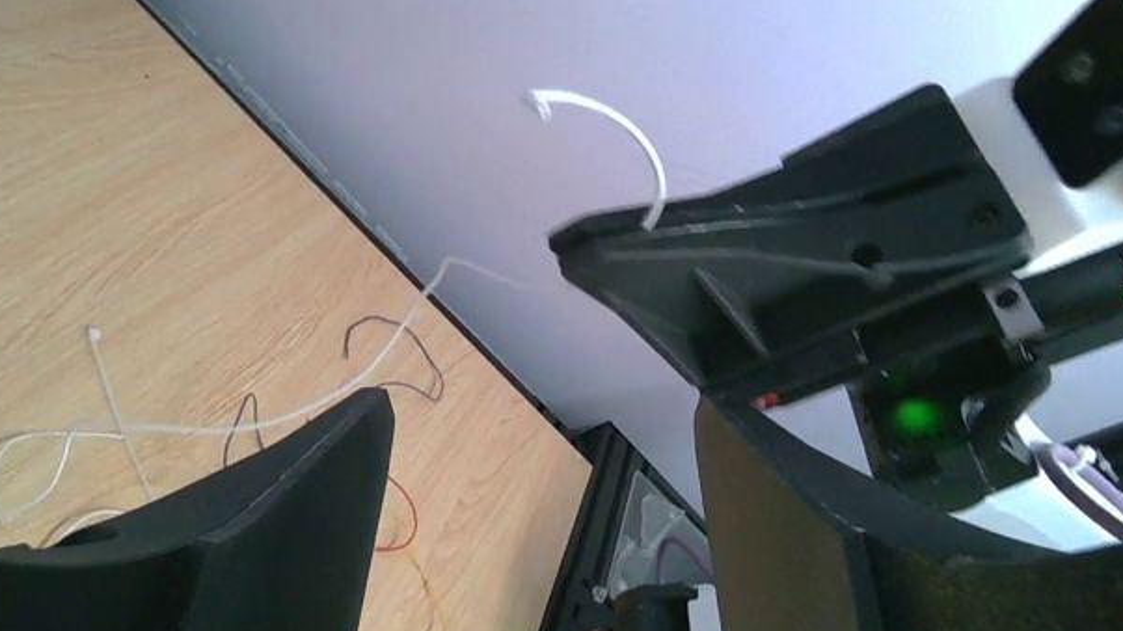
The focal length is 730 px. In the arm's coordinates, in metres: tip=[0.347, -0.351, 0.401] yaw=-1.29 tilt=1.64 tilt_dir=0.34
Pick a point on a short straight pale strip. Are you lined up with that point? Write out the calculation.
Short straight pale strip: at (110, 391)
Going straight down, the gripper lands: below the picture
Error right in the picture ≈ -0.041 m
Error up in the picture ≈ 0.220 m
Picture right, in the arm's axes = (cos(yaw), sin(yaw)) = (cos(-1.29), sin(-1.29)) = (0.277, -0.961)
Picture up, in the arm's axes = (-sin(yaw), cos(yaw)) = (0.961, 0.277)
Move = error right * picture right + error up * picture up = -0.041 * (0.277, -0.961) + 0.220 * (0.961, 0.277) = (0.200, 0.100) m
New position = tip + move = (0.347, -0.351) + (0.200, 0.100) = (0.547, -0.251) m
Length of the move = sqrt(0.200^2 + 0.100^2) = 0.224 m
Lined up (within 0.02 m)? 0.224 >= 0.02, so no
